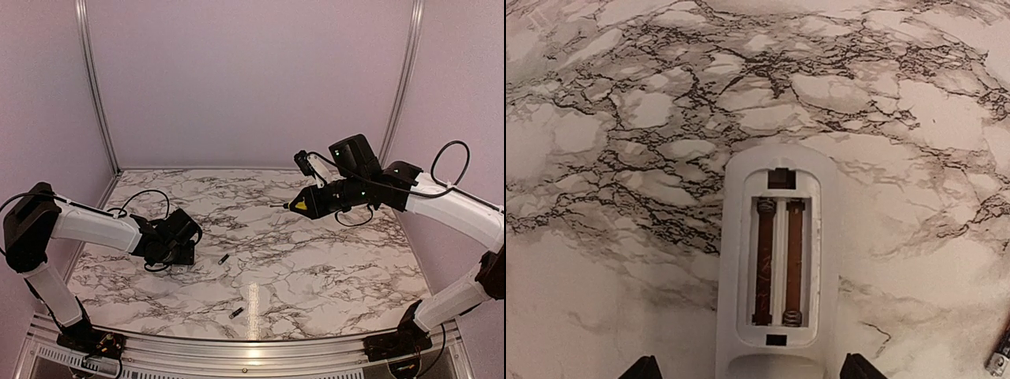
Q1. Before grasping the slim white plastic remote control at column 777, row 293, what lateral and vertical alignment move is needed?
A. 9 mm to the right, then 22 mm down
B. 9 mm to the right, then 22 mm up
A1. B

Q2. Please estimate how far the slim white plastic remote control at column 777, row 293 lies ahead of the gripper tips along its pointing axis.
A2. 18 mm

